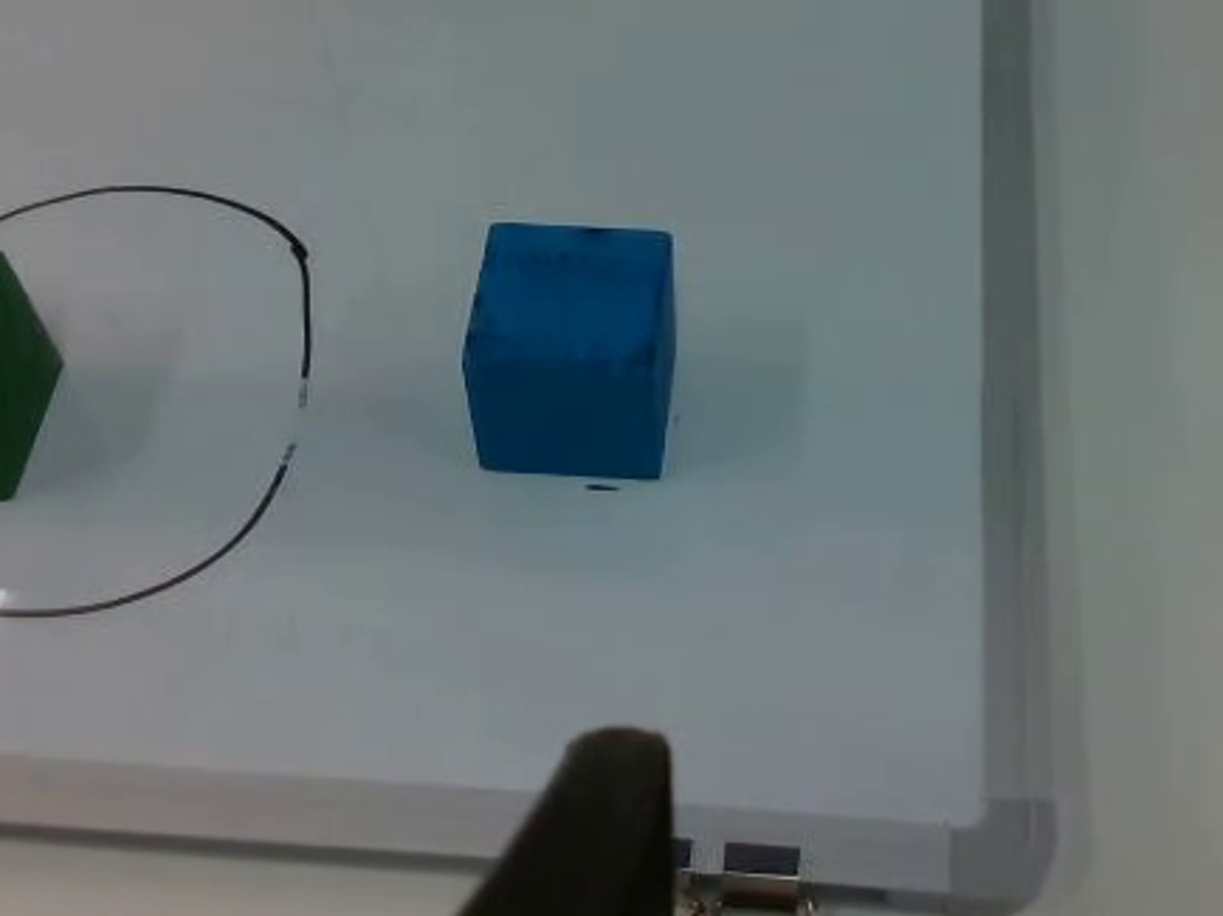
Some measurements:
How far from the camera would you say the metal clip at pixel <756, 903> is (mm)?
roughly 394mm

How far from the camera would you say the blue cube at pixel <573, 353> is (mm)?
roughly 431mm

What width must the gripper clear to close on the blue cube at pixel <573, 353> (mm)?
roughly 54mm

